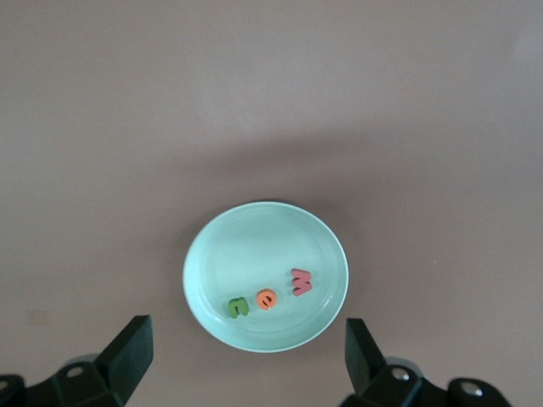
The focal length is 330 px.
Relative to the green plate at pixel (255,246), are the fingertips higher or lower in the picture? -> Lower
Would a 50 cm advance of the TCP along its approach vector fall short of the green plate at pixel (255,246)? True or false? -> False
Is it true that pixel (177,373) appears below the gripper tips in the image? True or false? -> True
